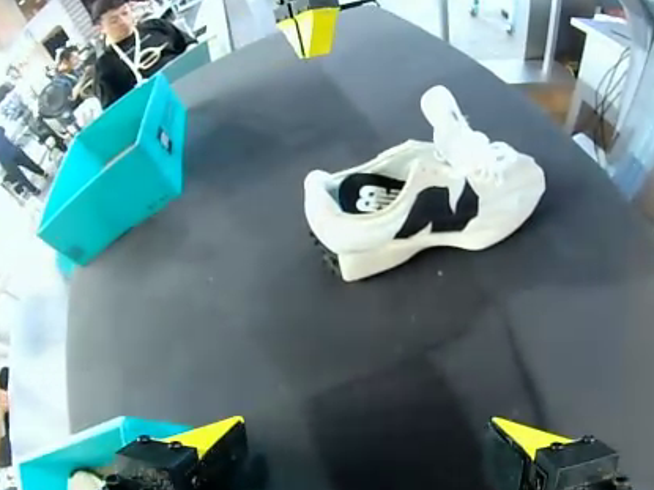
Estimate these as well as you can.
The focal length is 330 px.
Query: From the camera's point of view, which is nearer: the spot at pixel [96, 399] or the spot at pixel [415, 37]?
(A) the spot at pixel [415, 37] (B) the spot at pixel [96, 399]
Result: (B)
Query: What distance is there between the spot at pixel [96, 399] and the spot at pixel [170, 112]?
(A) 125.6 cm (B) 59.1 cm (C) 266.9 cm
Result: (B)
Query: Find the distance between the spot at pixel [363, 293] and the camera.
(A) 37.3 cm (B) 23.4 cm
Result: (A)
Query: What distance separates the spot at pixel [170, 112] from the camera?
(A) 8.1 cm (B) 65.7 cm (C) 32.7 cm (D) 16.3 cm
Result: (B)
